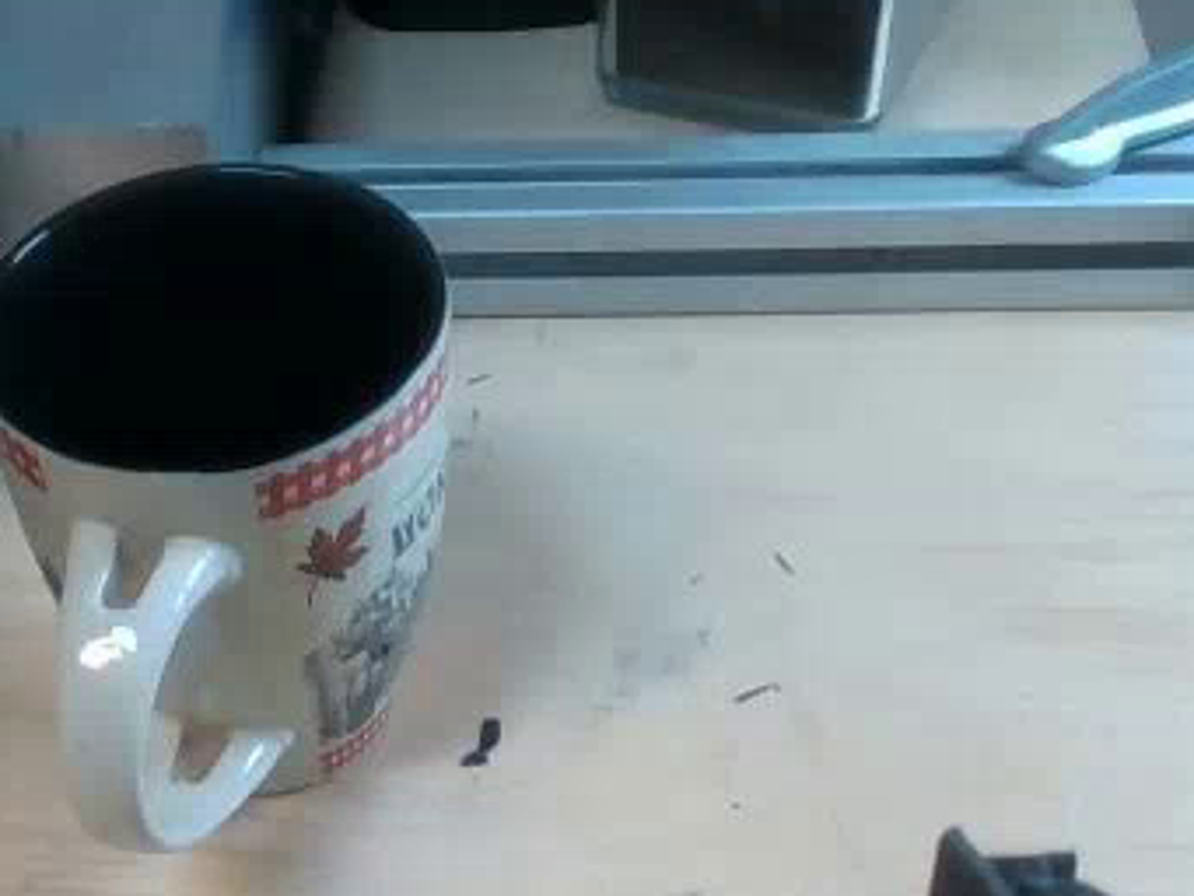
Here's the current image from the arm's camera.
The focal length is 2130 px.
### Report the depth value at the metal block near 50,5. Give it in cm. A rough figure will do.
about 48 cm

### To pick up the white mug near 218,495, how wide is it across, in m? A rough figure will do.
about 0.07 m

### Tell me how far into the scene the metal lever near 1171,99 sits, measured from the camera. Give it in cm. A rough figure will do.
about 48 cm

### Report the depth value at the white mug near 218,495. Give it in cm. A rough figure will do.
about 34 cm

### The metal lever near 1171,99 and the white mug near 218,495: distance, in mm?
about 269 mm

